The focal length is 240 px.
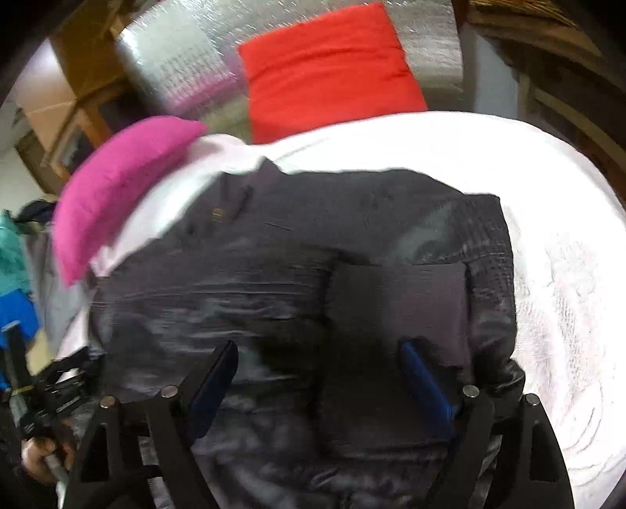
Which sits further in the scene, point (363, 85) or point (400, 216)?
point (363, 85)

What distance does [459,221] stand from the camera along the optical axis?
130 millimetres

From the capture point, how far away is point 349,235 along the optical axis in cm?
17.5

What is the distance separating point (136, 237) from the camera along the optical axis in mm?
342

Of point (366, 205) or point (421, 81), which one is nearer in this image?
point (366, 205)

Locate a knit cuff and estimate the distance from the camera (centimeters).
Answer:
(395, 298), 12.4 centimeters

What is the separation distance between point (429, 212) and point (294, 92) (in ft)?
1.484

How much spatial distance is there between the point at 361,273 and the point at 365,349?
0.044 metres

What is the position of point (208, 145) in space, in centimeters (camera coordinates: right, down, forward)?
(-20.8, -25.0, 37.8)

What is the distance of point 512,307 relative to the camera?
90 millimetres

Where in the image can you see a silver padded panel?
[176, 67]

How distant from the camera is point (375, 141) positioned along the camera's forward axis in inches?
11.54

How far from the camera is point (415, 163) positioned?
239mm

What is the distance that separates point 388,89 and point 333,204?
1.282ft

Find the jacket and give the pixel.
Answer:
[274,274]

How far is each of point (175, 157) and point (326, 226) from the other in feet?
1.026

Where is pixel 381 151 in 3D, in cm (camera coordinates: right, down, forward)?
(8.4, -16.1, 27.3)

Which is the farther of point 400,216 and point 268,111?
point 268,111

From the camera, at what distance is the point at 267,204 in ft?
0.808

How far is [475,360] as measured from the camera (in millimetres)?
94
